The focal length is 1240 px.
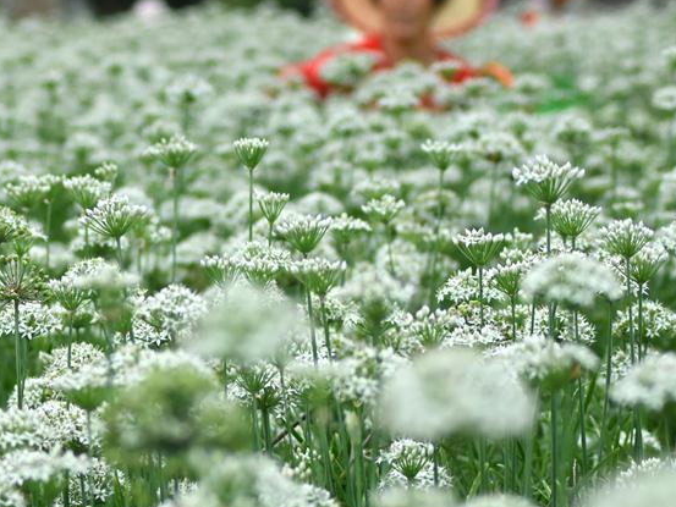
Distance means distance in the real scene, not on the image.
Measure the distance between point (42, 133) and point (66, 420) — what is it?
17.9 ft

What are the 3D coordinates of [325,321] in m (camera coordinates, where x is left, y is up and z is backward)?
(0.03, -0.15, -2.67)

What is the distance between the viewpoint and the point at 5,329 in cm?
291

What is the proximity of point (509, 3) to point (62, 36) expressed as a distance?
11738 millimetres

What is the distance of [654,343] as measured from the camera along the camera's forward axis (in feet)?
11.5

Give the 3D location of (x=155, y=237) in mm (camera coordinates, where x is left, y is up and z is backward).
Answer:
(563, 49, -3814)

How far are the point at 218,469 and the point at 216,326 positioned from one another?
24cm

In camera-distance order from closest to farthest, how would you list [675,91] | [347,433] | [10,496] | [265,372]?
[10,496] < [265,372] < [347,433] < [675,91]

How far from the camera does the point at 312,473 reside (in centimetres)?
286

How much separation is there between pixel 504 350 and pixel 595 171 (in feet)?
12.4

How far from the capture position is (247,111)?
6.00 m

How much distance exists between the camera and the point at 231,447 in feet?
5.88

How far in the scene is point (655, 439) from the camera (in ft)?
10.6

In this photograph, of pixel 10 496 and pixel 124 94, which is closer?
pixel 10 496

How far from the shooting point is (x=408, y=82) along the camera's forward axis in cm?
601

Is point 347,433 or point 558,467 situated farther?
point 347,433

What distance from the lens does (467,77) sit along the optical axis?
6.95 m

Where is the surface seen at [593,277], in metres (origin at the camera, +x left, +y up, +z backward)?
(-0.46, -0.04, -2.28)

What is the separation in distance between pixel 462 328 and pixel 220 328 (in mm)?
1115

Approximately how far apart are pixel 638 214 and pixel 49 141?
13.5 ft

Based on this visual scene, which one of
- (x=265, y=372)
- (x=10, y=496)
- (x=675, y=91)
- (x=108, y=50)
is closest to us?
(x=10, y=496)

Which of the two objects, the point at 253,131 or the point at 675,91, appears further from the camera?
the point at 253,131

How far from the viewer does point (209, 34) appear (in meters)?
11.7
